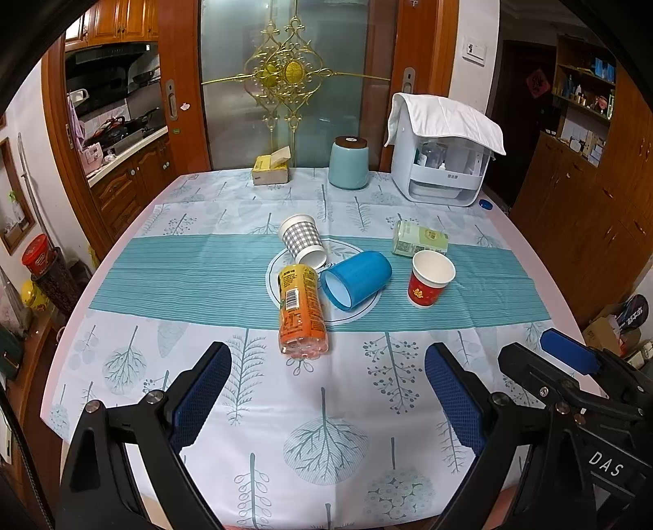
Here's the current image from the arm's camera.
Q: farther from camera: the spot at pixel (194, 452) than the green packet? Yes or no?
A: no
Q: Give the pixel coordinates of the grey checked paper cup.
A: (303, 241)
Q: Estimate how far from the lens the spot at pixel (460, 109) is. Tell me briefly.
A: Approximately 46.4 cm.
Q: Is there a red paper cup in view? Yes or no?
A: yes
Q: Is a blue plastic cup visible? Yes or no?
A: yes
